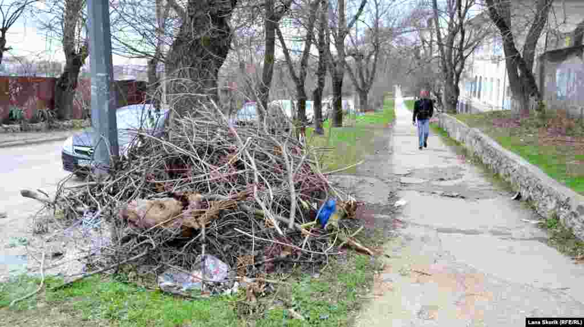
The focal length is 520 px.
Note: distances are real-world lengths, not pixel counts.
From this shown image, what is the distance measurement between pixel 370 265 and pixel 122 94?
3895 mm

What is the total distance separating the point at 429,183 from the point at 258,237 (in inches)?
216

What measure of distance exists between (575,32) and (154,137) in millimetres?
14670

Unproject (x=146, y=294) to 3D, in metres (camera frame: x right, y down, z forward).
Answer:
(-1.23, 1.11, 4.40)

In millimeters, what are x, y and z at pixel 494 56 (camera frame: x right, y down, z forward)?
(12161, -6414, 31312)

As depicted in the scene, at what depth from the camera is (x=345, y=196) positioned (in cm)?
670

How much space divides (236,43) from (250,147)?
14.9 feet

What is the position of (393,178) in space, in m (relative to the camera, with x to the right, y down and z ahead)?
(1.99, 0.30, 10.26)

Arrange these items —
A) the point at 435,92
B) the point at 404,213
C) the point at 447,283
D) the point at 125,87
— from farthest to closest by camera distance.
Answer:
the point at 435,92
the point at 125,87
the point at 404,213
the point at 447,283

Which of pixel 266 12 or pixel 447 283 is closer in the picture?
pixel 447 283

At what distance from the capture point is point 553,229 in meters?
6.46

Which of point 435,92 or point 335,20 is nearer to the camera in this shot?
point 335,20

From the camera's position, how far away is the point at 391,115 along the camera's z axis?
3666 cm

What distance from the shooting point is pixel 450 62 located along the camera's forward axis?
1161 inches

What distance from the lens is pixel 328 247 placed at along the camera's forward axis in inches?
211

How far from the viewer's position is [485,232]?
656 cm

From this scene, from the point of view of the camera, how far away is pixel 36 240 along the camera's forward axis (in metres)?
5.88

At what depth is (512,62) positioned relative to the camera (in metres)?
18.1

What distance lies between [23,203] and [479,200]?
709 cm

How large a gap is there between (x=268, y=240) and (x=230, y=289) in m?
0.58

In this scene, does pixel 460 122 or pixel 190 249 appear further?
pixel 460 122

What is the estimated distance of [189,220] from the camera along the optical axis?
4941 millimetres

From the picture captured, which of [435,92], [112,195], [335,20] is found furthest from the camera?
[435,92]
